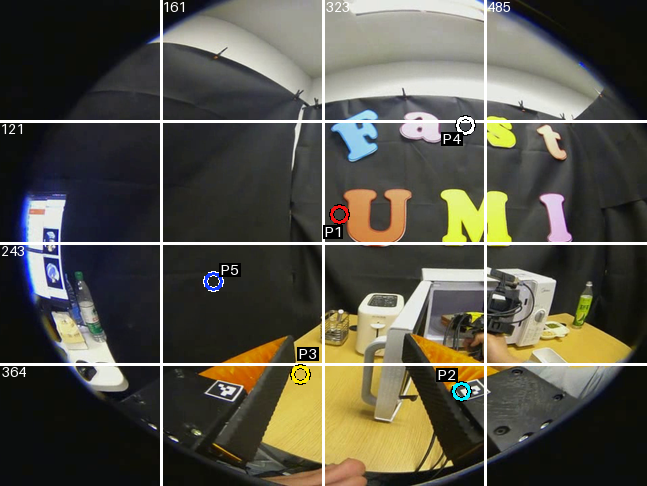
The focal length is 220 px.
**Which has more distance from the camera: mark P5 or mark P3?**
Of mark P3 and mark P5, the one sitting further away is mark P5.

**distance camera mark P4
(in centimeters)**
Mark P4 appears at a camera distance of 77.3 cm.

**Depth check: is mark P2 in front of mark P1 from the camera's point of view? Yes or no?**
Yes

